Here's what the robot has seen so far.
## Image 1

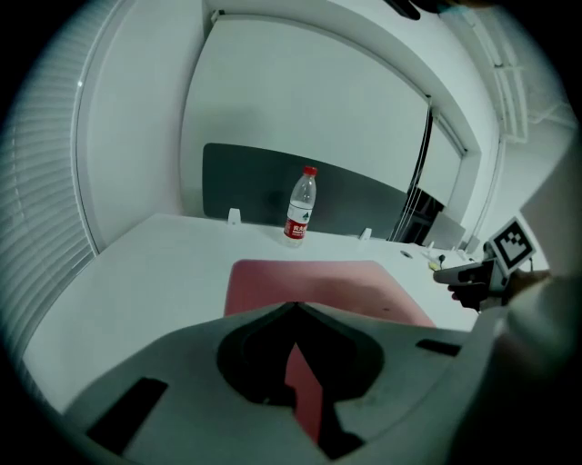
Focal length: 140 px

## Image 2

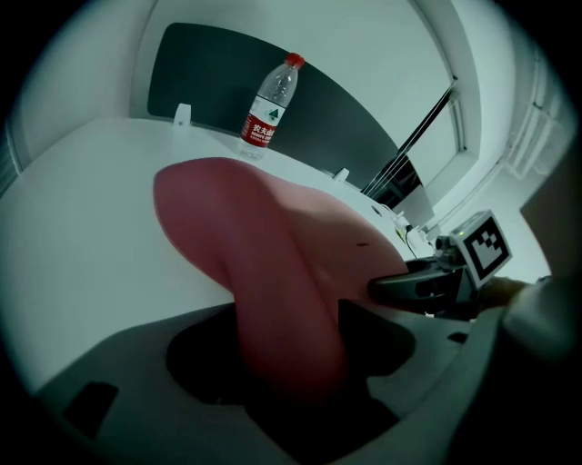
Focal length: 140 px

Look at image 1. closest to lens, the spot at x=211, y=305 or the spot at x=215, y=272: the spot at x=211, y=305
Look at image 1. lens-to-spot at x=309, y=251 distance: 0.399 m
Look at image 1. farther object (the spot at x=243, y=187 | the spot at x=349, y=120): the spot at x=349, y=120
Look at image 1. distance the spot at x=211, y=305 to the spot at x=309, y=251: 0.285 m
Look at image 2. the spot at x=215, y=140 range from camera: 0.257 m
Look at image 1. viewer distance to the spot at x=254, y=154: 0.355 m
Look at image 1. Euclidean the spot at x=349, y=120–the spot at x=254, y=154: 0.478 m
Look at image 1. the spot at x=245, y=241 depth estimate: 0.373 m
